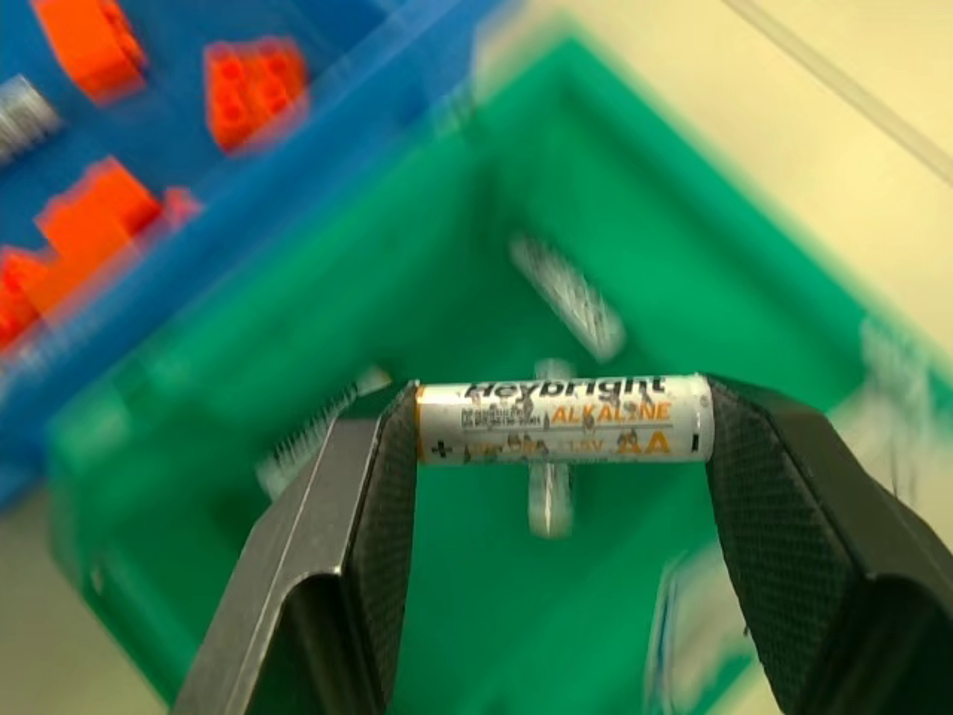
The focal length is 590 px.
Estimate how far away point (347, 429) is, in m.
0.077
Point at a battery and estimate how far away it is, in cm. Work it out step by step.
Location: (562, 419)
Edge pixels: (417, 428), (712, 417)
Span in pixels = sqrt((712 - 417)^2 + (428 - 417)^2) = 295 px
Actual span: about 4.6 cm
Distance from the camera = focal length * actual span / span in pixels = 590 * 4.6 / 295 = 9.2 cm
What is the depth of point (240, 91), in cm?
21.1
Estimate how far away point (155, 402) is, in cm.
12.8
